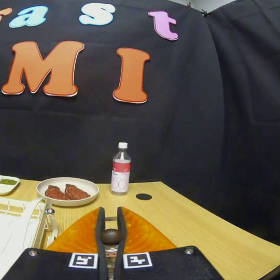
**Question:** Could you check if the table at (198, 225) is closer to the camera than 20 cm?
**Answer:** no

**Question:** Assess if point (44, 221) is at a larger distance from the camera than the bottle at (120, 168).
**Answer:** no

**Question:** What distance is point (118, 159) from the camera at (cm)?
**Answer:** 52.3 cm

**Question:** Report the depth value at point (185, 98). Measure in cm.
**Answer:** 79.2 cm

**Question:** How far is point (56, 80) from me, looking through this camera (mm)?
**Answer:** 598 mm

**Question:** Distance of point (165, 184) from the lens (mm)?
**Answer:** 784 mm

